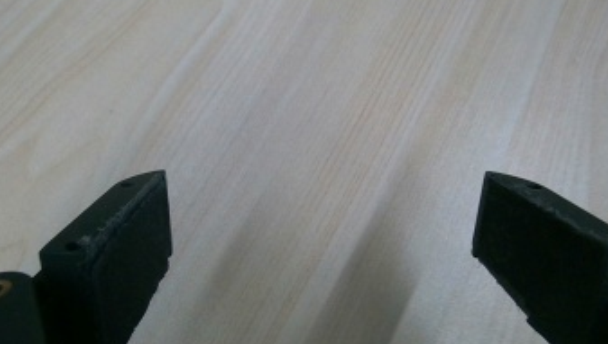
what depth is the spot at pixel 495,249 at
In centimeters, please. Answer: 9.0
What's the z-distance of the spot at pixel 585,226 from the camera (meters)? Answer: 0.070
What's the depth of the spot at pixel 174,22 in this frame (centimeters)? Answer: 15.4
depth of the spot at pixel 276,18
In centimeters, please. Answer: 15.7
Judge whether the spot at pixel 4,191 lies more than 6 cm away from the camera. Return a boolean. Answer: true
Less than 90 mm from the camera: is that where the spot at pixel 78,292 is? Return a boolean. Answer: true
